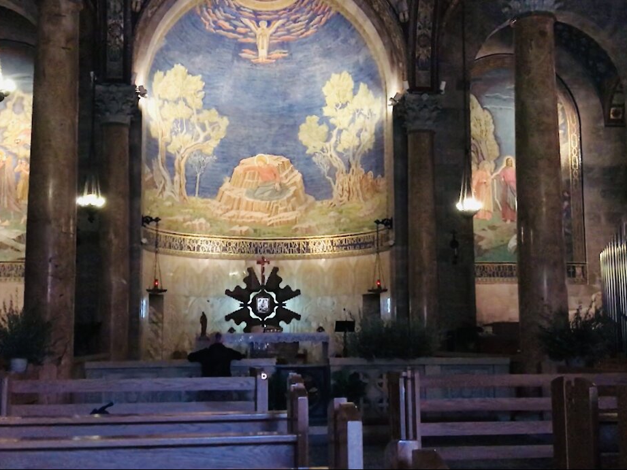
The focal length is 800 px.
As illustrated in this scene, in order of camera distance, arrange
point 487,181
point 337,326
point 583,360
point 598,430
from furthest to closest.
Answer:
point 487,181
point 337,326
point 583,360
point 598,430

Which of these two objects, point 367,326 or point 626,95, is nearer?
point 367,326

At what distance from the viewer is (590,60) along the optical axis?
22055 mm

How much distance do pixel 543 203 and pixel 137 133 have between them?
1011cm

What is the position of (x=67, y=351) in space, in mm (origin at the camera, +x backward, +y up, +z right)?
(-10456, -1531, -3214)

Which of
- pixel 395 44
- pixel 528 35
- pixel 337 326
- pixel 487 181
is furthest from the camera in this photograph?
pixel 487 181

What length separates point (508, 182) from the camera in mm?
22577

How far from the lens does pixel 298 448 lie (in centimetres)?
363

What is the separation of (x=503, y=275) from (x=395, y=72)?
21.1ft

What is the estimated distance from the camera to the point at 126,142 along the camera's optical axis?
17348mm

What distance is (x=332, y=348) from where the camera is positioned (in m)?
17.4

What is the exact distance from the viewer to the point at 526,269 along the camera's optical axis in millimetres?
11435

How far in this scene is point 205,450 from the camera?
3.43m

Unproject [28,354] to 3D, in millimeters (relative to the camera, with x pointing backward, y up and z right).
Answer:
(-9104, -1358, -3243)

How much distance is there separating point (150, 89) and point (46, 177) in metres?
9.85

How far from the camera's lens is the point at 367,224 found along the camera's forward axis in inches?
804

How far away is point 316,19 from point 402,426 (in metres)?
16.2

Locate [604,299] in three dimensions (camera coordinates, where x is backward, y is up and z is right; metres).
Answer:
(-16.71, -1.33, 6.01)

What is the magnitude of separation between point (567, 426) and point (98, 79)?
14.4 meters

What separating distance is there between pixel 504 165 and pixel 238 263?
792cm

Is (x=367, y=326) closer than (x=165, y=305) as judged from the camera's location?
Yes

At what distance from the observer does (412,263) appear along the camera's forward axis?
17732 millimetres

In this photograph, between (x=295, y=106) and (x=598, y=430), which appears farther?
(x=295, y=106)
